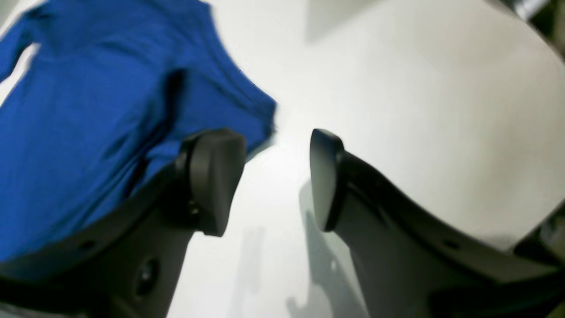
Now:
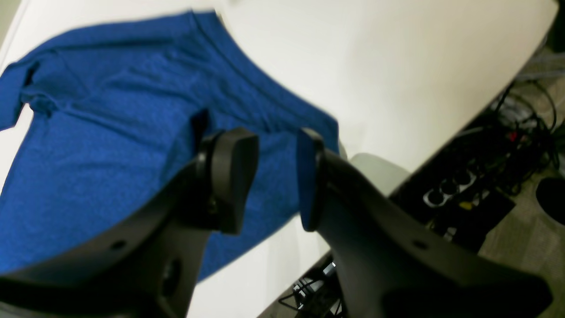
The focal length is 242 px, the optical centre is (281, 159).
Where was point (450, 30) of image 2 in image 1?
[535, 135]
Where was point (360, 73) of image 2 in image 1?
[437, 151]
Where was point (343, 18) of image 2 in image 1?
[426, 92]
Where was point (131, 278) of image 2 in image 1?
on the gripper
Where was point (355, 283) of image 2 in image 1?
on the gripper
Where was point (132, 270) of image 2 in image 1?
on the gripper
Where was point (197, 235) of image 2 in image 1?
on the gripper
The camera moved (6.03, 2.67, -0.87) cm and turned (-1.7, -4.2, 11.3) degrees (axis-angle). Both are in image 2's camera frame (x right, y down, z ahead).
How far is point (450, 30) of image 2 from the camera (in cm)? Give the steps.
Match in image 1: (535, 135)
Lens distortion: small
Corrected for the turn = (535, 135) rotated by (1.7, 4.2, -11.3) degrees = (566, 70)
Disparity in x = 566 - 450 = 116 px
Pixels from centre = 566 - 281 = 285 px
Depth = (focal length · move right - pixels from centre · move ahead) / disparity = (242 · 6.03 - 285 · (-0.87)) / 116 = (1459.26 - (-247.95)) / 116 = 1707.21 / 116 = 14.7 cm
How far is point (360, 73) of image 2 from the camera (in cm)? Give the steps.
Match in image 1: (437, 151)
Lens distortion: small
Corrected for the turn = (437, 151) rotated by (1.7, 4.2, -11.3) degrees = (458, 109)
Disparity in x = 458 - 360 = 98 px
Pixels from centre = 458 - 281 = 177 px
Depth = (focal length · move right - pixels from centre · move ahead) / disparity = (242 · 6.03 - 177 · (-0.87)) / 98 = (1459.26 - (-153.99)) / 98 = 1613.25 / 98 = 16.5 cm
